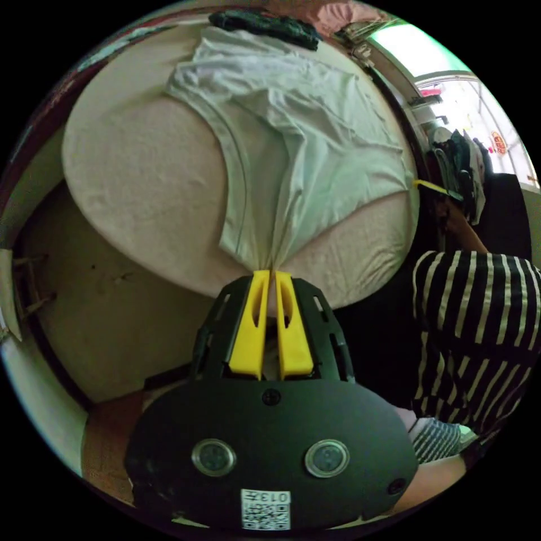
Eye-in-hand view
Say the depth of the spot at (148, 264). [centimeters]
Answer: Approximately 13 cm.
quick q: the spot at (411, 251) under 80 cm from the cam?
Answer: Yes.
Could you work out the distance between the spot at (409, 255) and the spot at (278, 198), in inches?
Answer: My estimate is 17 in.
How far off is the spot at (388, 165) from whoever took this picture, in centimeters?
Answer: Roughly 27 cm.
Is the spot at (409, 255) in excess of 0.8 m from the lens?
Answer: No.
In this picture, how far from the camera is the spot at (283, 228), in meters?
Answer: Approximately 0.17 m.
